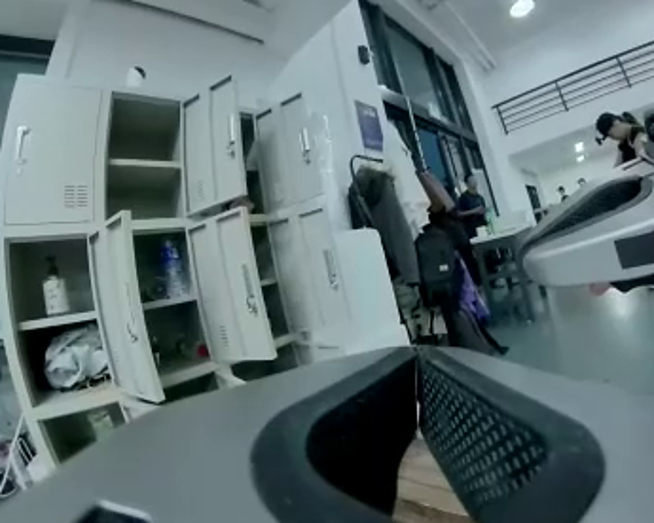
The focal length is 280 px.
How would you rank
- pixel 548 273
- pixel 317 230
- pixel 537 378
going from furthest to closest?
1. pixel 317 230
2. pixel 548 273
3. pixel 537 378

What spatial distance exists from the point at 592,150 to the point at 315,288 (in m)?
7.378

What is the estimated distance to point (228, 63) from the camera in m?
1.572

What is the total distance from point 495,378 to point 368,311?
1.272 metres

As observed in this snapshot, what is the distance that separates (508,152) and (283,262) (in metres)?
6.293

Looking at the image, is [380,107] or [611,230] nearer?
[611,230]

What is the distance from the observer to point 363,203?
177.7cm

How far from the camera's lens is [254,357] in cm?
86.9

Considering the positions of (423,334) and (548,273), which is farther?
(423,334)

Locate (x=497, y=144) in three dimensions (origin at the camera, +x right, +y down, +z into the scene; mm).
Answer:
(3444, -2381, 4860)

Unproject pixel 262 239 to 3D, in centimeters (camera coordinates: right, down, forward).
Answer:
(-25.9, -8.4, 119.0)

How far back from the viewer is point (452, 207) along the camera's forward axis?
182.2cm

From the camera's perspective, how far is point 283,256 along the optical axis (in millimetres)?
1132

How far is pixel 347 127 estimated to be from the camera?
7.031 feet

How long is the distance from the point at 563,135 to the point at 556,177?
4.221ft

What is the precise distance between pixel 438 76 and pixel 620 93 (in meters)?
4.023

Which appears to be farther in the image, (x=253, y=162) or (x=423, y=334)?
(x=423, y=334)

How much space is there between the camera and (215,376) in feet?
3.226

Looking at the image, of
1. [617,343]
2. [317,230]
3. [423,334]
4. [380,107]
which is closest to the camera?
[317,230]

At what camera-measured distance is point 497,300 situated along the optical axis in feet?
8.722

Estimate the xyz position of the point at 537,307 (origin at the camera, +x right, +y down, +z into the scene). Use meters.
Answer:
(1.948, 0.528, 2.276)

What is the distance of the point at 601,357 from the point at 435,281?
1120 mm

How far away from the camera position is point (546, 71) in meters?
4.056
